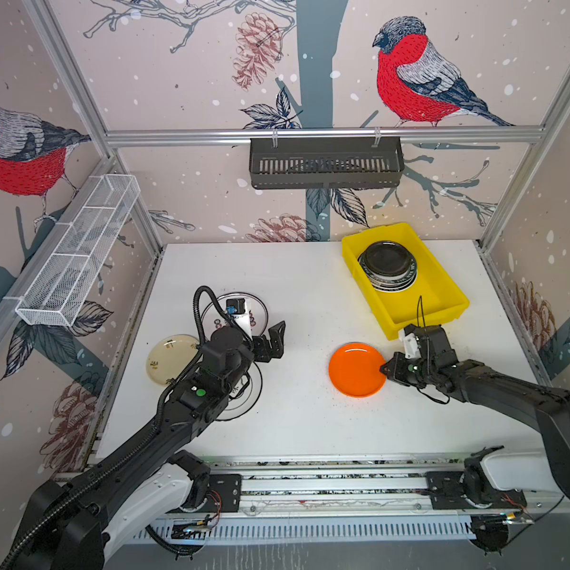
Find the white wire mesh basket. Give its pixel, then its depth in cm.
(63, 279), 74.3 cm
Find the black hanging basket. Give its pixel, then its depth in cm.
(278, 162), 97.2 cm
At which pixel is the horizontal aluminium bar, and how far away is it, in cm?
(537, 136), 96.1 cm
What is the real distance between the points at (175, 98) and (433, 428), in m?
1.065
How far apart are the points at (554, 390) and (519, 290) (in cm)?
67.7
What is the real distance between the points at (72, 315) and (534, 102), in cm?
122.3
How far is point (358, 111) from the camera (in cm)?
95.1
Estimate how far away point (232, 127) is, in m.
0.983
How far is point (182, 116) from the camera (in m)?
0.941
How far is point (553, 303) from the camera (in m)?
0.947
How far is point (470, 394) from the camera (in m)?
0.627
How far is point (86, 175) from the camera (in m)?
0.927
